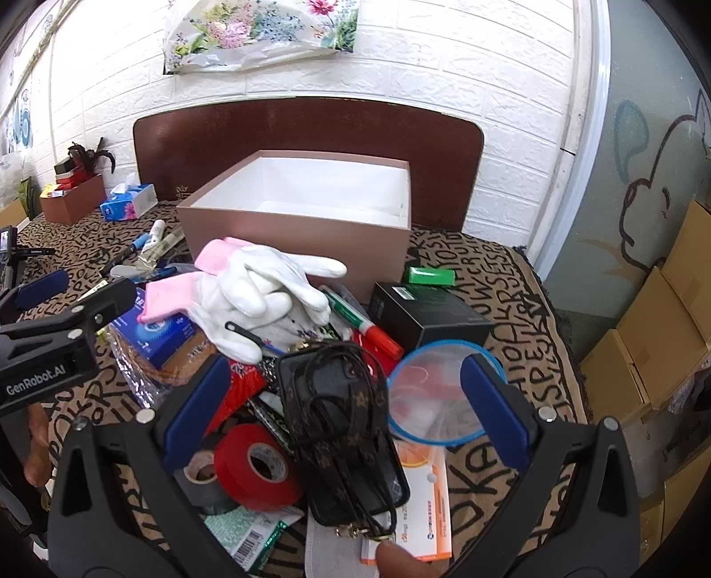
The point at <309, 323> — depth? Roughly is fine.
24 cm.
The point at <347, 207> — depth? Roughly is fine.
54 cm.
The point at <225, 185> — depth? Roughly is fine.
40 cm.
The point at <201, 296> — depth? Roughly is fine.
24 cm.
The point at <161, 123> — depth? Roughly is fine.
47 cm.
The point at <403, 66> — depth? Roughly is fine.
38 cm.
